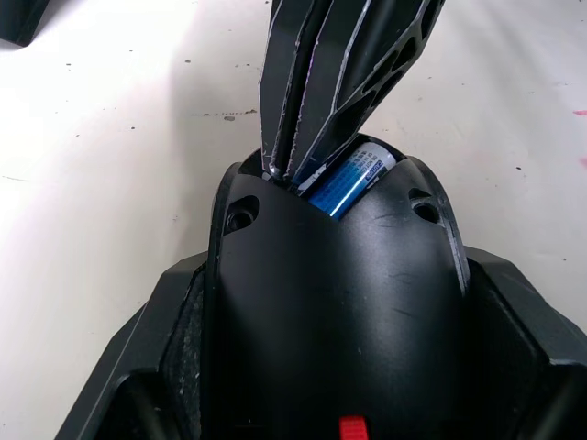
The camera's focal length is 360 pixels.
The picture puts the battery at pixel x=348, y=181 at a depth of 0.082 m.
Looking through the camera, the spot at x=268, y=212 is about 0.079 m away.
Seen from the camera, the spot at x=114, y=204 lies at a depth of 0.124 m.
The spot at x=72, y=219 sits 0.122 m from the camera.
